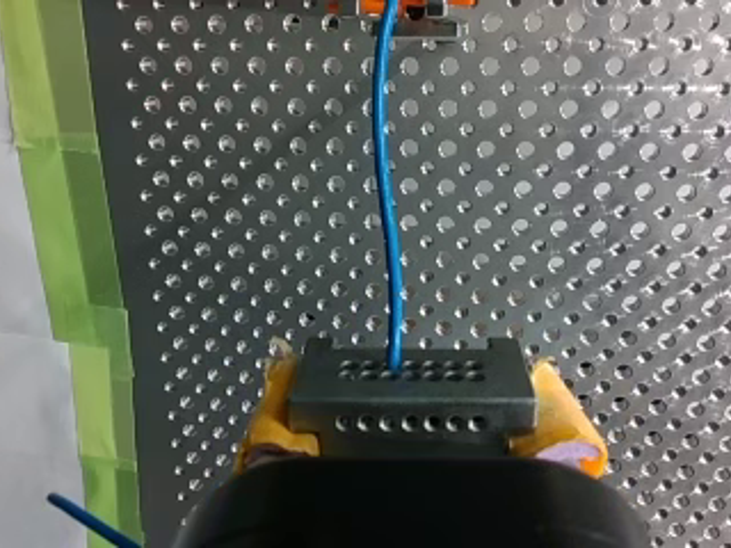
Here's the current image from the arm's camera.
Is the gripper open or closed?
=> The gripper looks closed on the dark block with holes.
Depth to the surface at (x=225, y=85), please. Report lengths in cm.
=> 37.1
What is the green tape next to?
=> The perforated metal surface
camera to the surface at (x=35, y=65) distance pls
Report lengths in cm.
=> 38.9
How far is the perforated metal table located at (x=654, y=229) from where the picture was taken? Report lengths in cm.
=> 34.8
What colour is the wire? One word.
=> Blue
